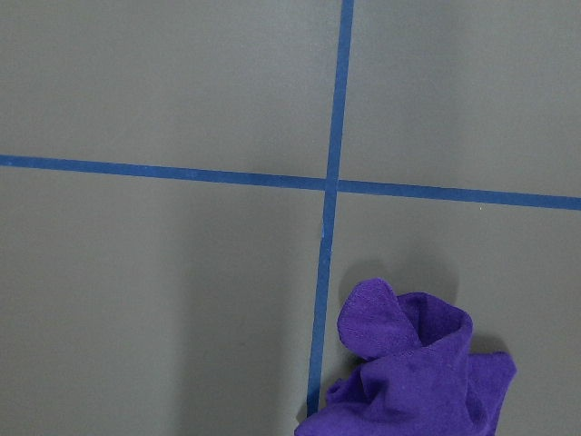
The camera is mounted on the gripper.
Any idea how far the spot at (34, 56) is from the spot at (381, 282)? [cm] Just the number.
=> 36.3
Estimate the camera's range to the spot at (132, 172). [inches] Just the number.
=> 14.3
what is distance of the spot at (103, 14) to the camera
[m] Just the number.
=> 0.373
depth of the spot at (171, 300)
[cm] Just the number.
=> 35.6
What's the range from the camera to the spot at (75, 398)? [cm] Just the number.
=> 36.0
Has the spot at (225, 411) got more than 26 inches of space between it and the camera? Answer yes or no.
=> No
